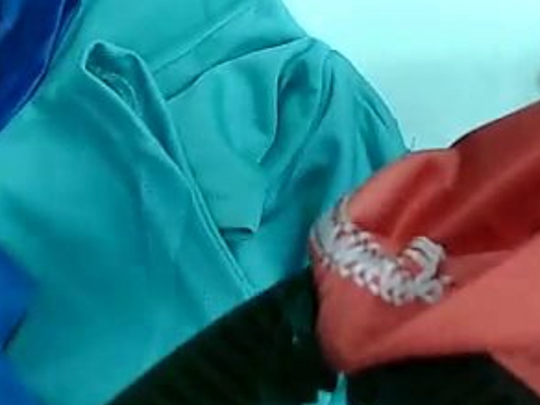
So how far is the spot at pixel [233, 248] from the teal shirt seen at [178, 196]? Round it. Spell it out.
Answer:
Two centimetres.
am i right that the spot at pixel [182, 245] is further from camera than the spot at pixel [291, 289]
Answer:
Yes.
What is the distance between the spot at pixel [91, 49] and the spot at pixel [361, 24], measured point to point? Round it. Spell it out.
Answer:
Nine centimetres.
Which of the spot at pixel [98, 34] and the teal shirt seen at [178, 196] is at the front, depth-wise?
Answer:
The teal shirt seen at [178, 196].
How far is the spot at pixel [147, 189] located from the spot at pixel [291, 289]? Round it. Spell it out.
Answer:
Thirteen centimetres.
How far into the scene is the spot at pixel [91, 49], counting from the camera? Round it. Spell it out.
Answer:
Twenty-six centimetres.
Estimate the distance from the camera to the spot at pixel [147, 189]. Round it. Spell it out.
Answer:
Twenty-five centimetres.
